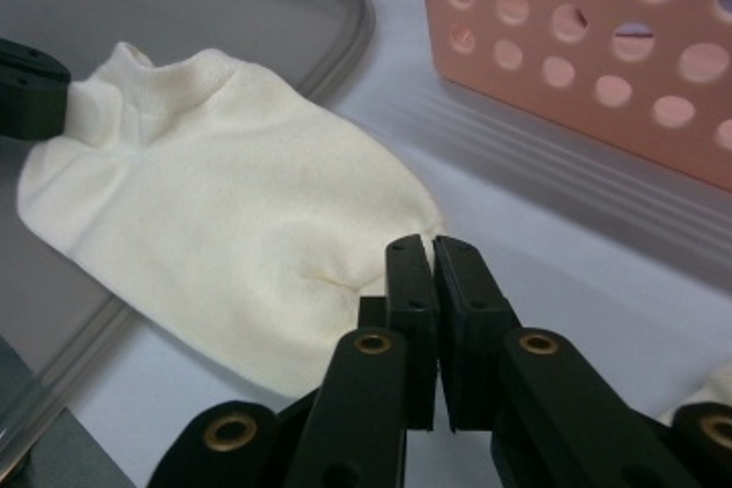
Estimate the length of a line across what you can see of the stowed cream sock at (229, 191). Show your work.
Physical size ≈ 7.8 cm
Endpoints: (140, 311), (300, 98)
Apparent size = √((300 − 140)² + (311 − 98)²) = 266 px
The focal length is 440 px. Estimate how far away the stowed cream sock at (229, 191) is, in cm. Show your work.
Distance = focal length × physical size ÷ apparent size = 440 × 7.8 ÷ 266 = 12.9 cm
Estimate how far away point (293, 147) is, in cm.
12.7
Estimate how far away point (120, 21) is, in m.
0.195
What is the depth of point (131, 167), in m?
0.138
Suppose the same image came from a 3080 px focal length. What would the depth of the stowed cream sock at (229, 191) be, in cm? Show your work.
Distance = focal length × physical size ÷ apparent size = 3080 × 7.8 ÷ 266 = 90.3 cm
